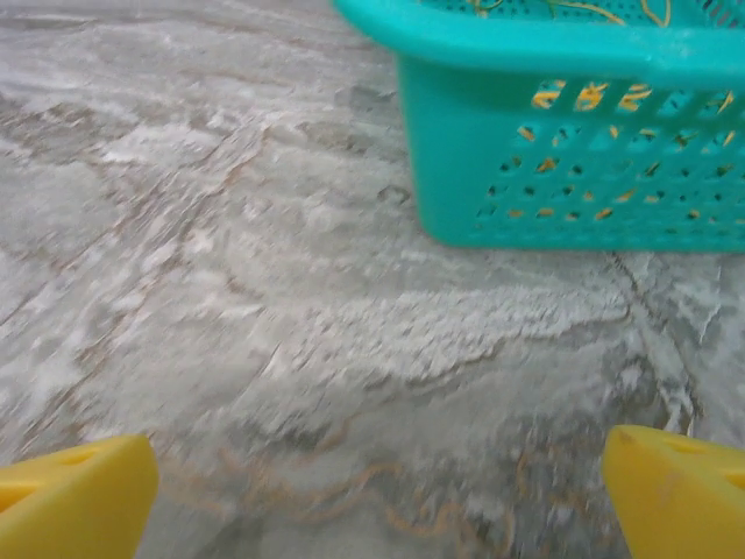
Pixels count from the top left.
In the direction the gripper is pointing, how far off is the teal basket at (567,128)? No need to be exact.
6 centimeters
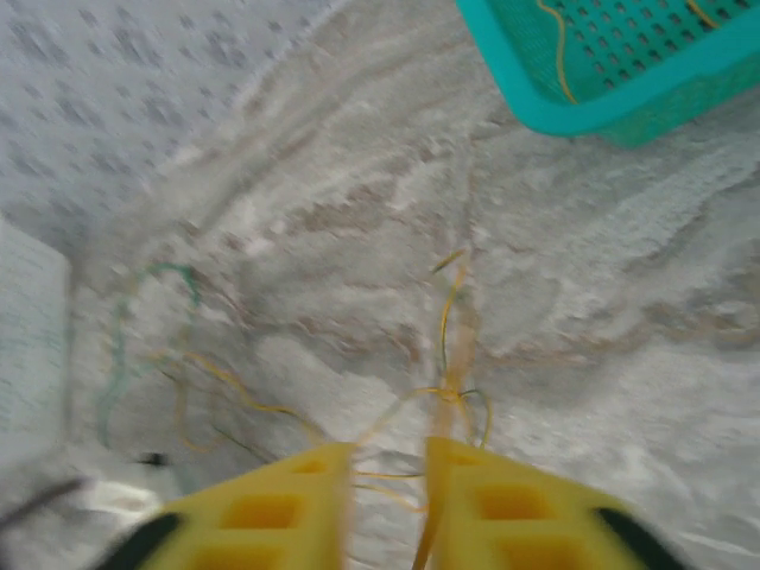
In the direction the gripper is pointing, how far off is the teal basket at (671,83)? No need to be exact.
11 centimeters
